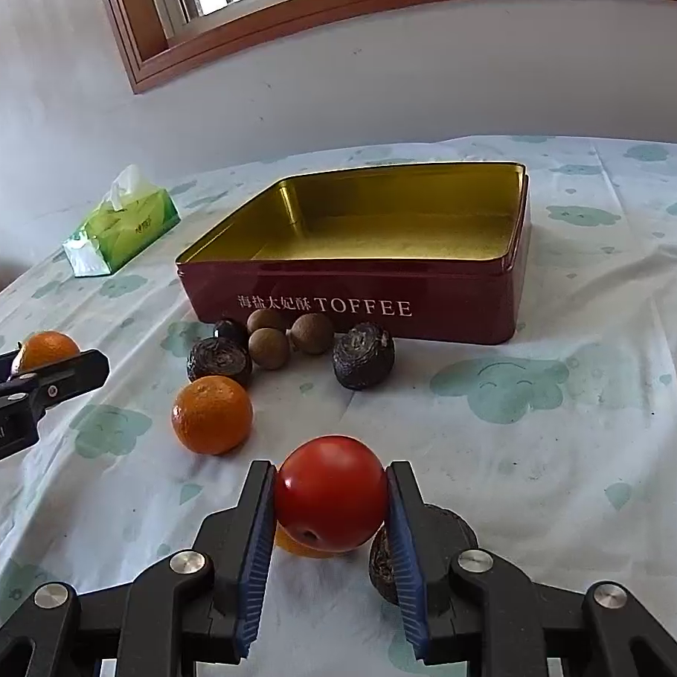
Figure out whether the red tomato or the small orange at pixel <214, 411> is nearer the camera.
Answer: Going with the red tomato.
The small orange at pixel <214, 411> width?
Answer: Close to 4.1 centimeters.
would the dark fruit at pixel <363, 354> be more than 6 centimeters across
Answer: No.
